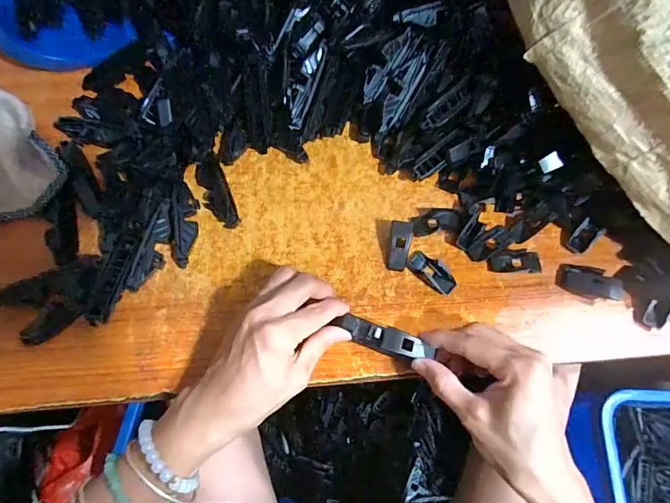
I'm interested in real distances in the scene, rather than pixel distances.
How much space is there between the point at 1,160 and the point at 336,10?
0.30 m

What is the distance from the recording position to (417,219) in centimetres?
36.2

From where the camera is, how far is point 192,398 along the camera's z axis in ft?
0.91

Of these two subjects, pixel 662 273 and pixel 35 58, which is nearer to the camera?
pixel 662 273

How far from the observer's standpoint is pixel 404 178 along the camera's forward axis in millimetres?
380

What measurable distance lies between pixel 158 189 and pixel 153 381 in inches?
6.21

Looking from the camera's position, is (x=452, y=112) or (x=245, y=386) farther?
(x=452, y=112)

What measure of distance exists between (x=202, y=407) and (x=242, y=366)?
3.9cm

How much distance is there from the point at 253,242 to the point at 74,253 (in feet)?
0.48

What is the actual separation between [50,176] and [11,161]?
28mm

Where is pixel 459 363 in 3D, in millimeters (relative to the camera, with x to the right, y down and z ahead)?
(92, 83, 308)

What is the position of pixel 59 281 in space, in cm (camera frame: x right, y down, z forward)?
(-22.1, 2.4, 33.1)

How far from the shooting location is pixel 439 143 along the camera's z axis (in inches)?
14.41

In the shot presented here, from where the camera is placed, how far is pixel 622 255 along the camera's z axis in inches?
14.15

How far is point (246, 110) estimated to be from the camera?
1.218 feet

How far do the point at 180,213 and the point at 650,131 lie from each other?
357 mm

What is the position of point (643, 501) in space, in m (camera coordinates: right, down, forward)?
(0.496, 0.401, 0.667)

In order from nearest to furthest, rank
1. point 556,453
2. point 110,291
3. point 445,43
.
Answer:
point 556,453 → point 110,291 → point 445,43

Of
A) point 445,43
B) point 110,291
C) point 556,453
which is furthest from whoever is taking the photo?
point 445,43

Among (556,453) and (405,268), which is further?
(405,268)

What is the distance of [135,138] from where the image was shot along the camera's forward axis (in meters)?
0.36

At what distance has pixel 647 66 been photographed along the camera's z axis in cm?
26.9

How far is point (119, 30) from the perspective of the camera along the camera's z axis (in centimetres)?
40.6
